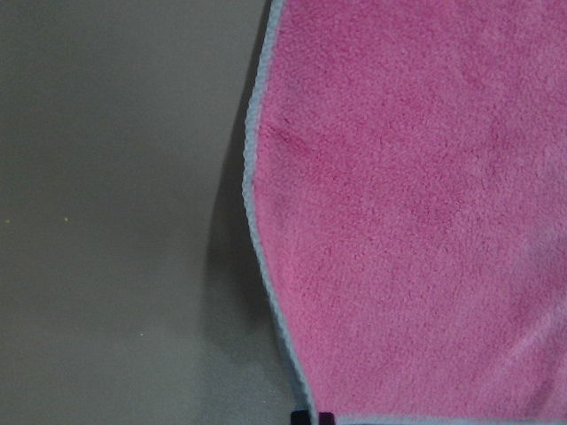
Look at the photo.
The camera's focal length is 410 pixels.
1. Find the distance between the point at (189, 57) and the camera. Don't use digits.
sixteen centimetres
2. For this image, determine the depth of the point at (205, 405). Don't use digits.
nineteen centimetres
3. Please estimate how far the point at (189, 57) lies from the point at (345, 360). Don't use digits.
fifteen centimetres
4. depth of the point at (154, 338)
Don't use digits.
eighteen centimetres
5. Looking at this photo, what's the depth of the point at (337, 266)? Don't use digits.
nineteen centimetres
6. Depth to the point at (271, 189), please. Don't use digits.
eighteen centimetres
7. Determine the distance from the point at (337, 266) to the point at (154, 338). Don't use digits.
nine centimetres
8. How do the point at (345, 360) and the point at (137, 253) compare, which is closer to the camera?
the point at (137, 253)
